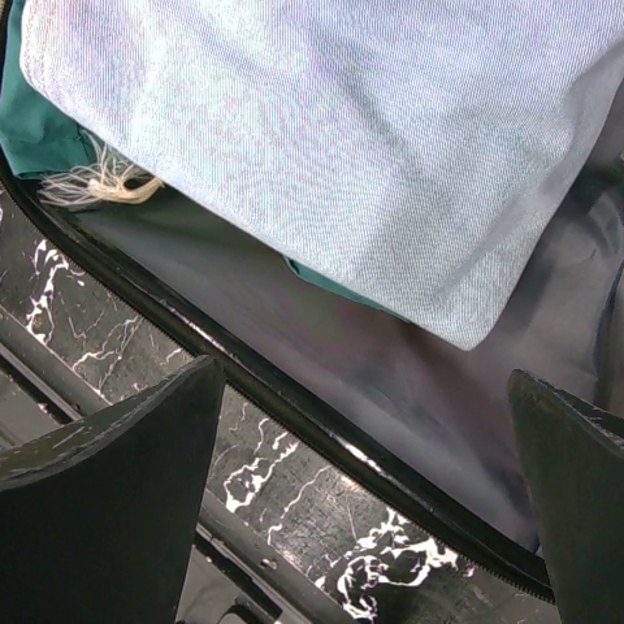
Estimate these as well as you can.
<question>Suppose a fan blew on the green garment near (43, 142) from the side that faces away from the centre of the picture. Which way would it get pushed, right or left?
1. right
2. left</question>
<answer>1. right</answer>
<question>To hide the part of the green garment near (43, 142), which half of the photo should you cover, the left or right?
1. left
2. right</question>
<answer>1. left</answer>
